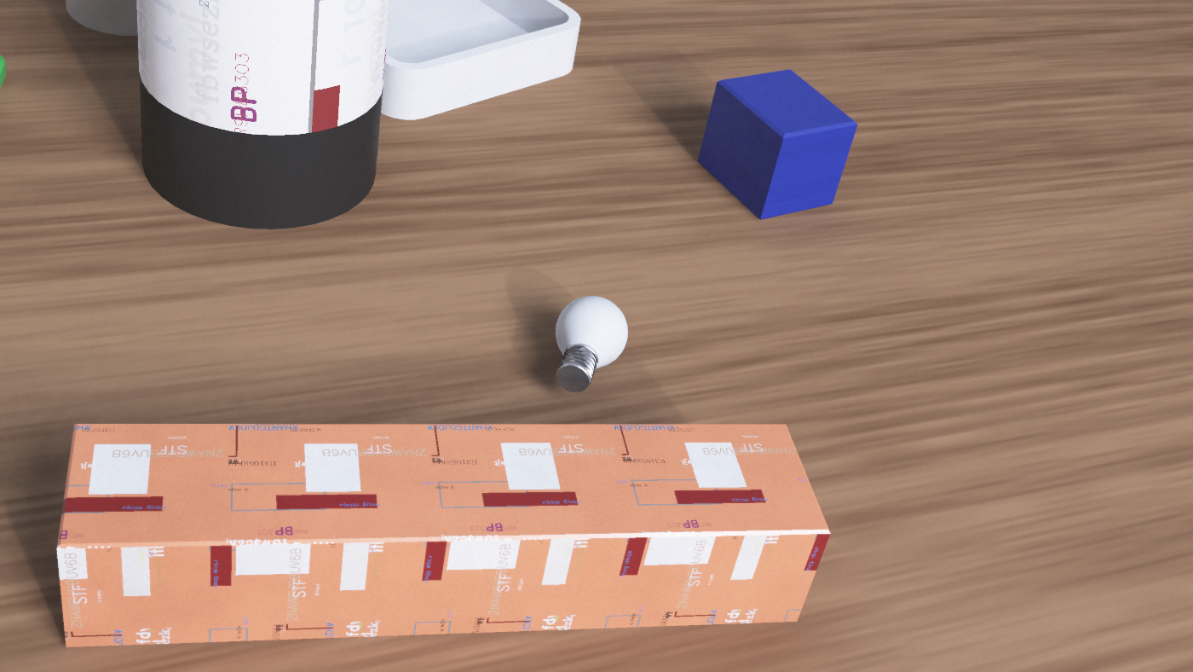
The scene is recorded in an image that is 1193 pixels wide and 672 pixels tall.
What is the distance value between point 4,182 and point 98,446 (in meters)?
0.189

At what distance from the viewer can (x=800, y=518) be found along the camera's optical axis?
0.396 m

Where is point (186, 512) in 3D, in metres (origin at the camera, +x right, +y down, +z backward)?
(-0.103, 0.044, -0.361)

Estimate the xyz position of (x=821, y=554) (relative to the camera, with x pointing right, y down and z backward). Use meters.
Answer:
(0.062, 0.061, -0.400)

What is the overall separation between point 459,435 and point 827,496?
0.131 metres

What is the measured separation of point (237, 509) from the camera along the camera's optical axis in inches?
14.35

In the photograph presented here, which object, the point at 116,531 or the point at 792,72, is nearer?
the point at 116,531

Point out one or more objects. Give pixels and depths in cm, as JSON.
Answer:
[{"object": "block", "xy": [775, 142], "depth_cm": 56.4}]

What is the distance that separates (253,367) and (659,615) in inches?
6.22

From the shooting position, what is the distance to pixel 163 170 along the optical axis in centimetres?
52.1

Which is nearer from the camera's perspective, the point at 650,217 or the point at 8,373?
the point at 8,373

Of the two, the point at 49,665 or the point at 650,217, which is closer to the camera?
the point at 49,665

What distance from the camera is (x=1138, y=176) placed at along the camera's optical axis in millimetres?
671

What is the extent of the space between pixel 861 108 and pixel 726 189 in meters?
0.115

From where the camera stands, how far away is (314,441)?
0.388 metres

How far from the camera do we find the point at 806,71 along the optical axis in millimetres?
698

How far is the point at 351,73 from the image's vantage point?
50.3 centimetres

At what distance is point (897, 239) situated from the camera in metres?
0.592
